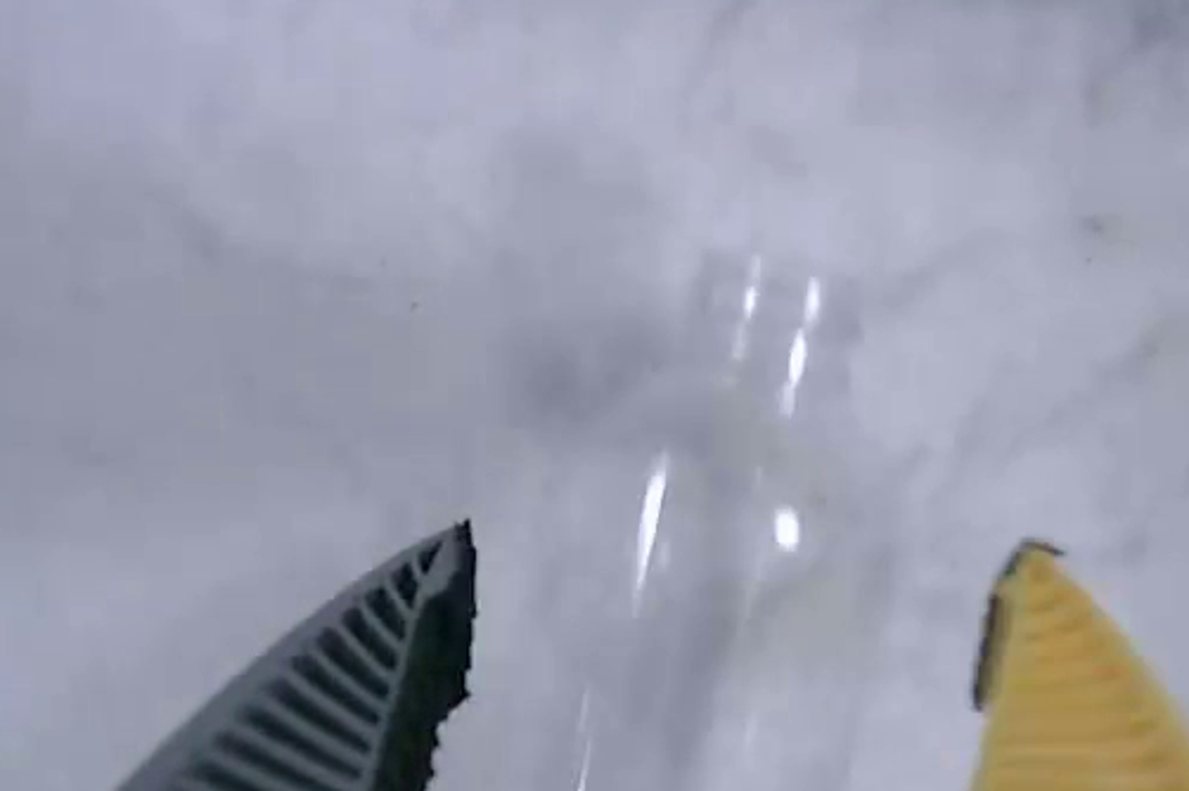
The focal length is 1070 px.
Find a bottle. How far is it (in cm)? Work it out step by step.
Pixel: (711, 581)
Endpoints: (543, 591), (869, 654)
Size in the image = √((869 - 543)² + (654 - 591)²) = 332 px
True size ≈ 4.8 cm
Depth = focal length × true size / size in the image = 1070 × 4.8 / 332 = 15.5 cm
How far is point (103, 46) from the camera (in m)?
0.136
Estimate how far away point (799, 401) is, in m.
0.148
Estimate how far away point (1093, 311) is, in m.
0.149
